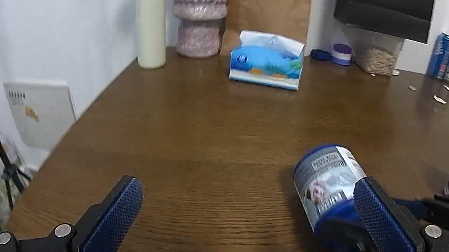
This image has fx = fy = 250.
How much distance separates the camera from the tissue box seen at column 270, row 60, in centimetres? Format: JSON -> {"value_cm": 45.0}
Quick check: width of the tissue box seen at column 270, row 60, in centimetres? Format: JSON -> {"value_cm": 13.1}
